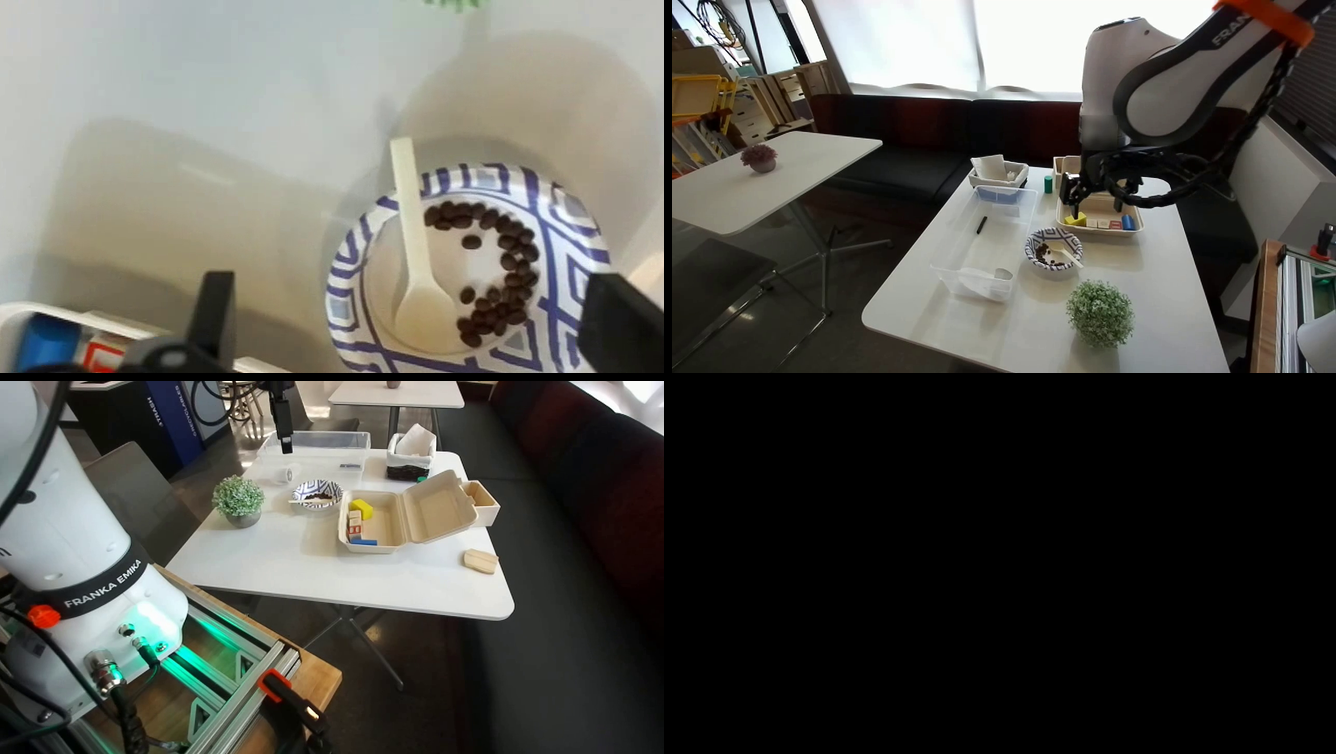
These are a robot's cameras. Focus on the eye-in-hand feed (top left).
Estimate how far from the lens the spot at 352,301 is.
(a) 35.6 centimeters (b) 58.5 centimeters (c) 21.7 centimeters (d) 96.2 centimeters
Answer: a
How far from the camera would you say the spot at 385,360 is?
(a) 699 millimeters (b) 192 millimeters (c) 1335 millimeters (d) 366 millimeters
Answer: d
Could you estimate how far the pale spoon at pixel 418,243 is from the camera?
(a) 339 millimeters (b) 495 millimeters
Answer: a
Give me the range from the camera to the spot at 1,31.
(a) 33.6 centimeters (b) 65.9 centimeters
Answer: a
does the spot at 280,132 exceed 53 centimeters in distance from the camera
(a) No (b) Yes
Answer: a
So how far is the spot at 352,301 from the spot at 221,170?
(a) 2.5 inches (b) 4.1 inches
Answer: b
